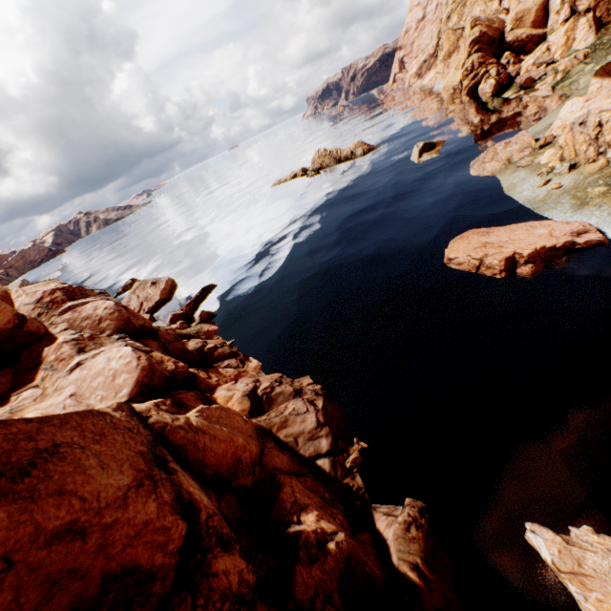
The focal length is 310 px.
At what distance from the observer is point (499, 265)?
11945mm

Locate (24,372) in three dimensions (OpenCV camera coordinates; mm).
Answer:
(-8657, 2072, 9406)

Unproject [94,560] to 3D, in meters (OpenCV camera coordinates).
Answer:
(-2.22, 2.70, 3.22)

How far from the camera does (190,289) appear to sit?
25469 mm

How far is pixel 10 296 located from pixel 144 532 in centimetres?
1416

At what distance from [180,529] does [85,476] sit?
1.29 m

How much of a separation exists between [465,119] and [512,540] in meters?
39.9

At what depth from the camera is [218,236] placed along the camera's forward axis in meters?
37.1

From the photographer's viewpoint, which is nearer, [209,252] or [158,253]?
[209,252]

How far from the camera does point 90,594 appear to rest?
10.3 ft

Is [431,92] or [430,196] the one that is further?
[431,92]

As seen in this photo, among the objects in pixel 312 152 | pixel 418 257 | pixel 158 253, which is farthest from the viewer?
pixel 312 152

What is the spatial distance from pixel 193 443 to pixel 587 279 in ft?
42.4

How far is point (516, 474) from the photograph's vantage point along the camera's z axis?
22.4ft

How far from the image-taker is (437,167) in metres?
25.1

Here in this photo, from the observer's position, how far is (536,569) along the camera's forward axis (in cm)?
561

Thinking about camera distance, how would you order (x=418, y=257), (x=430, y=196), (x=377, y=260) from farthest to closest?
(x=430, y=196)
(x=377, y=260)
(x=418, y=257)

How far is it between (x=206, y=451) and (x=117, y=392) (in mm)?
4094

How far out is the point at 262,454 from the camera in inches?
290

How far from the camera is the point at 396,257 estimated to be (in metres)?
16.3

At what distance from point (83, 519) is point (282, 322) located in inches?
499

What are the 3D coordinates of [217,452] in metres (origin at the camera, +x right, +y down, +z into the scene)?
(-1.76, 2.93, 6.10)

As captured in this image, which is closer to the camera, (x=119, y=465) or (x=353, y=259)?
(x=119, y=465)
